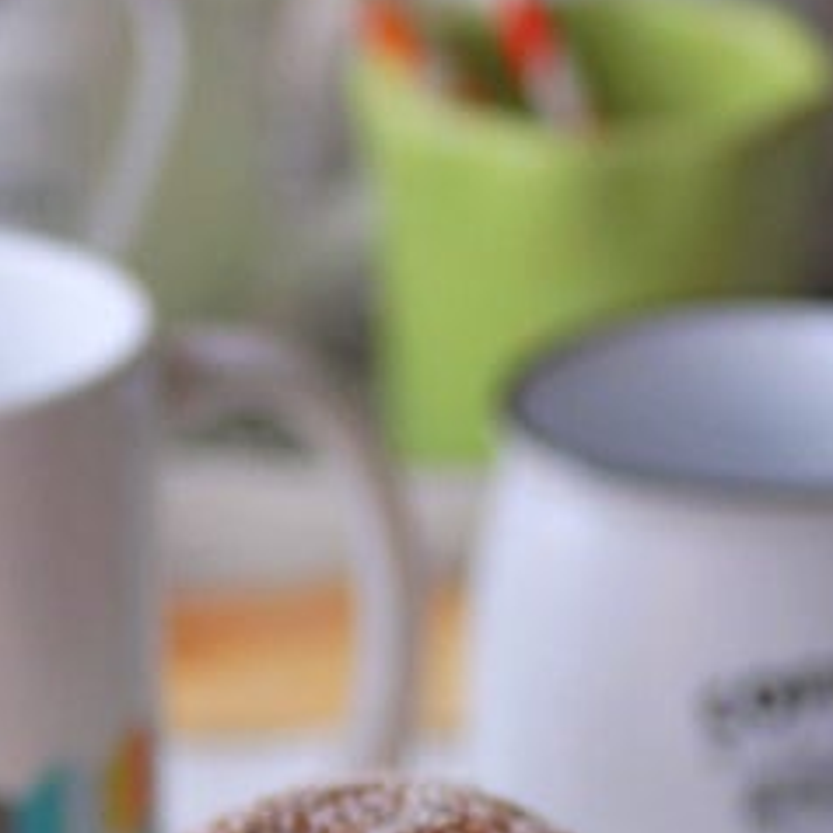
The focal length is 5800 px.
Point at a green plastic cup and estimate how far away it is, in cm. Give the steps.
Pixel: (582, 194)
Endpoints: (376, 323), (824, 40)
Span in the image = √((824 − 376)² + (323 − 40)²) = 530 px
Physical span ≈ 8.5 cm
Depth = focal length × physical span ÷ span in the image = 5800 × 8.5 ÷ 530 = 93.0 cm
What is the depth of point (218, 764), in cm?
88.0
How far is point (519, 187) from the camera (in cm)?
92.3
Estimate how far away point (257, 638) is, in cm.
92.3
